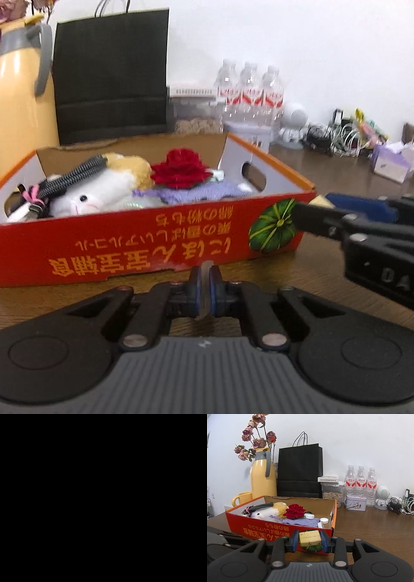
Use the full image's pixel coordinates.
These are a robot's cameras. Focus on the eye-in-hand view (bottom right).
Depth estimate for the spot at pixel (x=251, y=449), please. The depth is 59.0 cm.
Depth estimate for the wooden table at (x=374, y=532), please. The depth is 28.6 cm.
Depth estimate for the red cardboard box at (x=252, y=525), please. The depth is 23.4 cm.
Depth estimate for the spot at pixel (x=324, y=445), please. The depth is 60.3 cm.
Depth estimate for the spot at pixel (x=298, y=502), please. The depth is 43.9 cm.
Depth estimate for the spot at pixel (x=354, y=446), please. The depth is 55.1 cm.
